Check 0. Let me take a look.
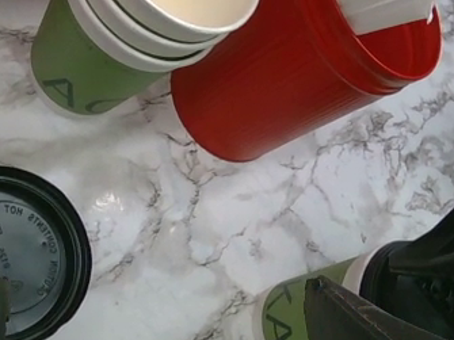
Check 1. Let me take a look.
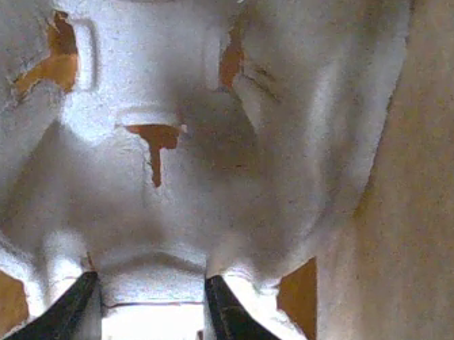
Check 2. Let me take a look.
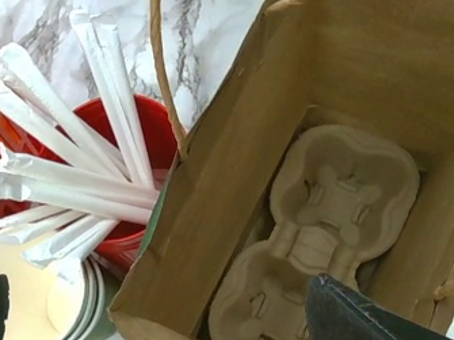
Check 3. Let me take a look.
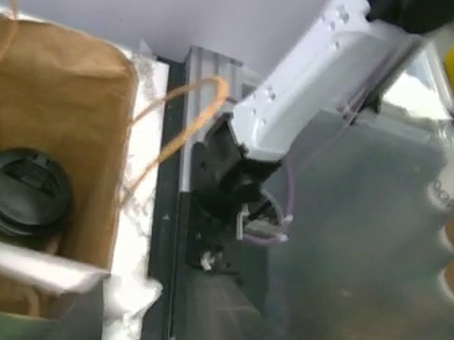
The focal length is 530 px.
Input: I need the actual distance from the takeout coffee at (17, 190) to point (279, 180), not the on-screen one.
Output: 17 inches.
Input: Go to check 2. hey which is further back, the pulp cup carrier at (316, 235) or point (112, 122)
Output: The pulp cup carrier at (316, 235).
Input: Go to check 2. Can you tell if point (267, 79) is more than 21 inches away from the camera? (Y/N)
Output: N.
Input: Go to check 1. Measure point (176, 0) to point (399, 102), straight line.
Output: 2 inches.
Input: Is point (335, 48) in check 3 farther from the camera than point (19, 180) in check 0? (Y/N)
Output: Y.
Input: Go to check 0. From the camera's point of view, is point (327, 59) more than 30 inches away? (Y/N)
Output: N.
